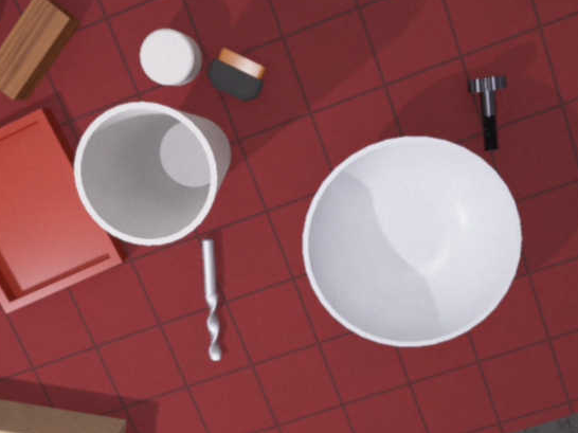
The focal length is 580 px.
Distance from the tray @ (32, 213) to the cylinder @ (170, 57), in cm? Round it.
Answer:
Roughly 16 centimetres.
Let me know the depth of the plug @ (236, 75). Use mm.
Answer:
Roughly 383 millimetres.
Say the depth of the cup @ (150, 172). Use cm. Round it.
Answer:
Roughly 38 centimetres.
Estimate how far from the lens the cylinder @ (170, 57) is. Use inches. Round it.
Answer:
Roughly 14 inches.
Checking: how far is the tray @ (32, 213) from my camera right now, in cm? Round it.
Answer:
Roughly 42 centimetres.
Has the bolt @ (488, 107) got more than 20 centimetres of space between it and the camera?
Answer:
Yes.
